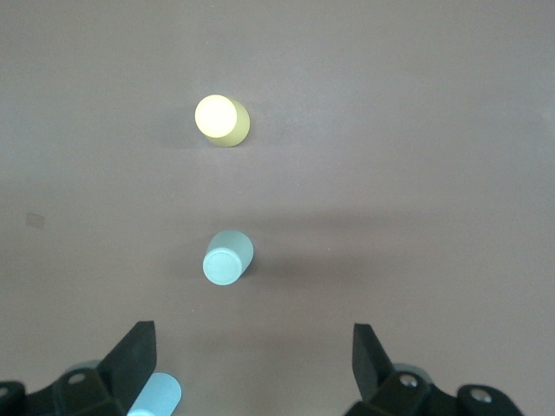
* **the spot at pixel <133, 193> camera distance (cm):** 54.9
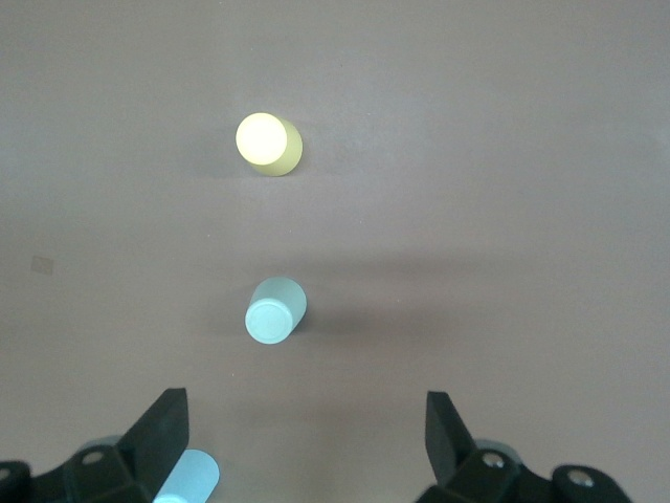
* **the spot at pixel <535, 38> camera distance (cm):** 50.3
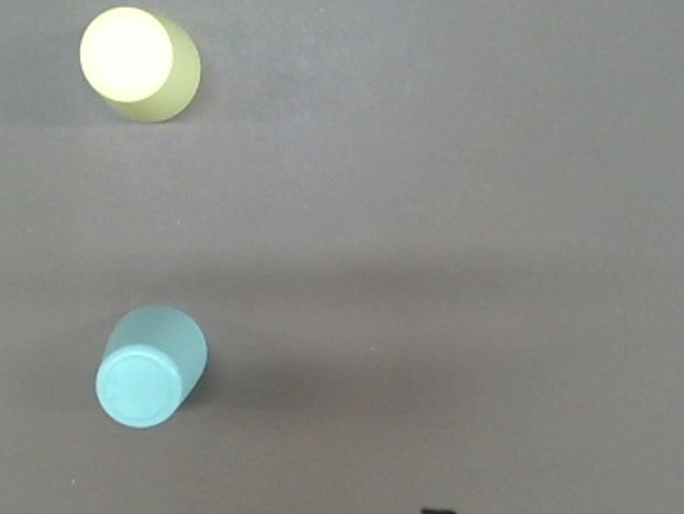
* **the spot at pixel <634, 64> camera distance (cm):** 54.0
